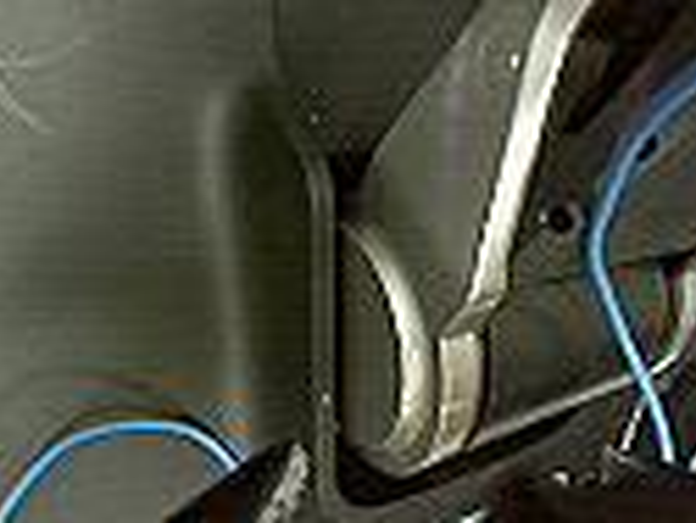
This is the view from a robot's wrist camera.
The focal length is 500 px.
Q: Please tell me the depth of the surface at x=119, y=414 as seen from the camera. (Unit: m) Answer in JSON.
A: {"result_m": 0.214}
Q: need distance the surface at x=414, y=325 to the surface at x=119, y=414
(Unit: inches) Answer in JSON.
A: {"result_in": 5.2}
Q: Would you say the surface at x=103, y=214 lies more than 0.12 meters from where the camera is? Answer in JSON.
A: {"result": true}
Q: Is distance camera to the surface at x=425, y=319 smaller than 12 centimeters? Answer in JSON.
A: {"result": false}
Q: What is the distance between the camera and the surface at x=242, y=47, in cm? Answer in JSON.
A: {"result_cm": 22.4}
